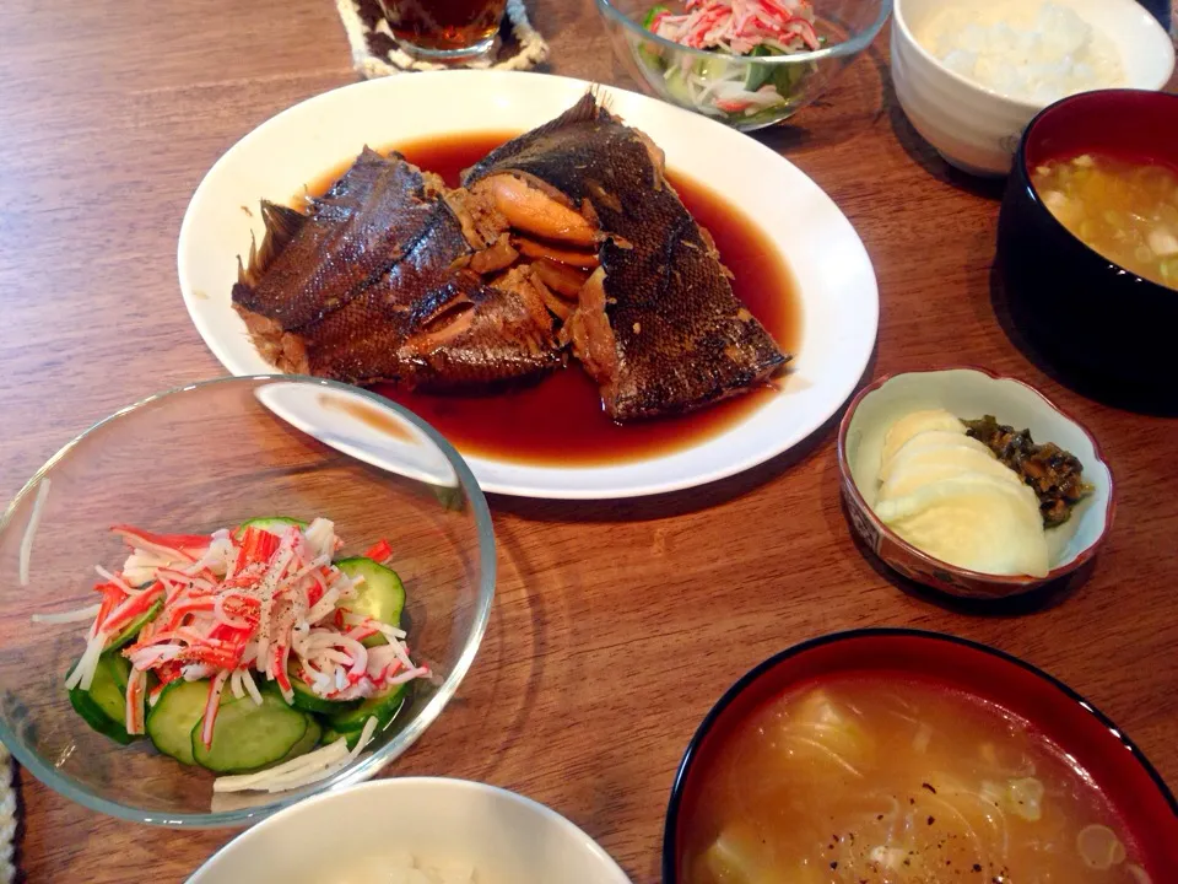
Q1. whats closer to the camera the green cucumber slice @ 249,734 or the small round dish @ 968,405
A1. The green cucumber slice

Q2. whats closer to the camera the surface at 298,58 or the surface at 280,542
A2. The surface at 280,542

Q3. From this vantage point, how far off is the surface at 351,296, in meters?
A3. 0.418 metres

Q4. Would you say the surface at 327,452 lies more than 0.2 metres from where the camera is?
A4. Yes

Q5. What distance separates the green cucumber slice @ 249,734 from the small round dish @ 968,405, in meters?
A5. 0.252 metres

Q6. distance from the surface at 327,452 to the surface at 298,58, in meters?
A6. 0.252 metres

